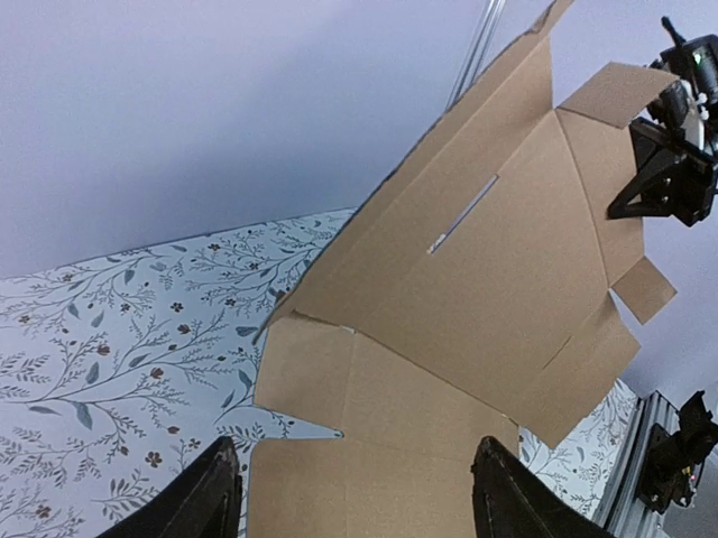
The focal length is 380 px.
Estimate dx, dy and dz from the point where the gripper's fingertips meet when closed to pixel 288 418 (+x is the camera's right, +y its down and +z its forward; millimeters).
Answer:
(-74, 118, 298)

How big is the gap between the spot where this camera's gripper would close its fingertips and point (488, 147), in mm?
154

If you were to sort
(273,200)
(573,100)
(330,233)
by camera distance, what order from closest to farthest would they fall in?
(573,100)
(273,200)
(330,233)

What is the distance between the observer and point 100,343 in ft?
1.239

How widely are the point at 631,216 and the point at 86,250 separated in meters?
0.658

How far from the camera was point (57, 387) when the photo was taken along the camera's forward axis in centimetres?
31.3

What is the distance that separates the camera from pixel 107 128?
39.1 centimetres

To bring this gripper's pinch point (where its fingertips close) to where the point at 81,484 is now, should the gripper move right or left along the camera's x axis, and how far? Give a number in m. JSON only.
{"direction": "left", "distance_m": 0.255}

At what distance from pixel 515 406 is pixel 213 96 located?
1.773 feet

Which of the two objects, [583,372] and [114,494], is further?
[583,372]

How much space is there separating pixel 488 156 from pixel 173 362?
390mm

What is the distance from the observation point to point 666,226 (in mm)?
559

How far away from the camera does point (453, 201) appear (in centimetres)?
19.0

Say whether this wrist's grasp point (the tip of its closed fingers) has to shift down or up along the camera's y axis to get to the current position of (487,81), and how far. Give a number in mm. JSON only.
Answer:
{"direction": "up", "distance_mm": 136}

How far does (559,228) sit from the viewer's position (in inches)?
9.97

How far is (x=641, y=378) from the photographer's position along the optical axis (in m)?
0.637

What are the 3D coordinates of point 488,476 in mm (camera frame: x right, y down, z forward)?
(33, 53, 81)

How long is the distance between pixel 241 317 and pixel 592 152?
0.436 m

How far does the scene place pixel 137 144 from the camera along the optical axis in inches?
17.06

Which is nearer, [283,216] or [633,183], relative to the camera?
[633,183]

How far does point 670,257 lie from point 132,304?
905 mm

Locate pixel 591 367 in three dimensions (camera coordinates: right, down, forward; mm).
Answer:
(276, 122, 380)

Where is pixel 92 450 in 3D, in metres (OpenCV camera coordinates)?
(-0.256, 0.182, 0.281)

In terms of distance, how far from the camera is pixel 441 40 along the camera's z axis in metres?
0.677

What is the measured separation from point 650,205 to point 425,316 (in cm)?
23.6

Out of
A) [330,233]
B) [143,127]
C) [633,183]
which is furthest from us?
[330,233]

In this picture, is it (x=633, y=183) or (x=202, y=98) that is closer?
(x=633, y=183)
